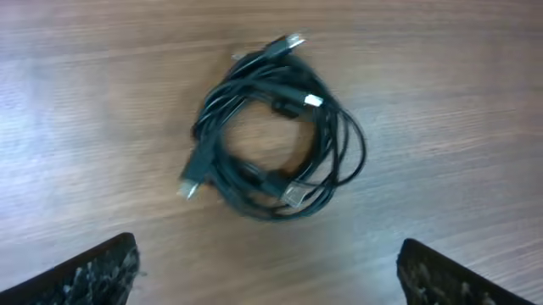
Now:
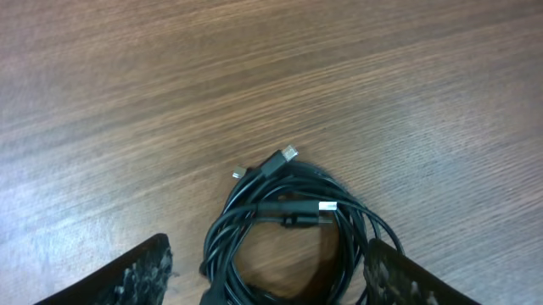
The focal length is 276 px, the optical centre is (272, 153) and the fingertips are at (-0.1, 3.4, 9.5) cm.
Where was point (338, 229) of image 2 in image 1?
[315, 125]
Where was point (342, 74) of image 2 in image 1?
out of view
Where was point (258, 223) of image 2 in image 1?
[251, 100]
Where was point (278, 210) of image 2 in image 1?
[271, 91]
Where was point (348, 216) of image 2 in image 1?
[325, 115]
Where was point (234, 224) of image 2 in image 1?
[231, 93]
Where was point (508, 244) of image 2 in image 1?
[437, 172]
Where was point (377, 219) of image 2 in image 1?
[350, 124]
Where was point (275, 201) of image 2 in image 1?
[270, 83]
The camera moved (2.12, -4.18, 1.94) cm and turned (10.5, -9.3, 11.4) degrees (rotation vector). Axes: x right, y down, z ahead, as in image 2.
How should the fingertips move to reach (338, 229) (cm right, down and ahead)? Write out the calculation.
Same point in image 1: (315, 125)
Lens distortion: small
With the camera's turn undone = (315, 125) rotated by (-10.5, 9.3, -11.4) degrees = (360, 163)
Shift in y = 163 − 229 = -66 px
Pixels from centre = 163 − 153 = 10 px
Depth = (focal length × move down − pixels from centre × move ahead) / shift = (276 × (-4.18) − 10 × 1.94) / (-66) = (-1153.68 − 19.4) / (-66) = -1173.08 / (-66) = 17.8 cm
Right of the camera = (x − centre x) × depth / focal length = (338 − 272) × 17.8 / 276 = 4.3 cm
Down from the camera = (y − centre y) × depth / focal length = (229 − 153) × 17.8 / 276 = 4.9 cm
Offset = (right, down, depth) − fingertips = (4.3, 4.9, 17.8) − (-0.1, 3.4, 9.5) = (4.4, 1.5, 8.3) cm
Between the fingers? no
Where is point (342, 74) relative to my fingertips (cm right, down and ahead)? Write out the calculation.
Same point in image 1: out of view, so can't triangulate
Estimated depth ≈ 20.6 cm
Right of the camera = (x − centre x) × depth / focal length = (342 − 272) × 20.6 / 276 = 5.2 cm
Down from the camera = (y − centre y) × depth / focal length = (74 − 153) × 20.6 / 276 = -5.9 cm
Offset = (right, down, depth) − fingertips = (5.2, -5.9, 20.6) − (-0.1, 3.4, 9.5) = (5.3, -9.3, 11.1) cm
Between the fingers? no
